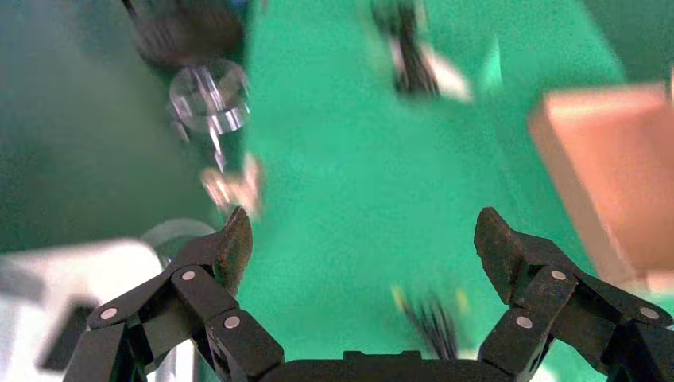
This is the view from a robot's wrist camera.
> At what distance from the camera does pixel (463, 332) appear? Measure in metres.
The camera is 0.33 metres from pixel (463, 332).
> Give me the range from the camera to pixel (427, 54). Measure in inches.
Around 19 inches.
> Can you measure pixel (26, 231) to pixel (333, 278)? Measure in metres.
Somewhere around 0.32 metres.
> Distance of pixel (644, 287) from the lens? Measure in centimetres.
Close to 35 centimetres.
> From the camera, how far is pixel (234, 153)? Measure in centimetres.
Its depth is about 40 centimetres.
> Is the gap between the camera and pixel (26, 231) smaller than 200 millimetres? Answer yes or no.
no
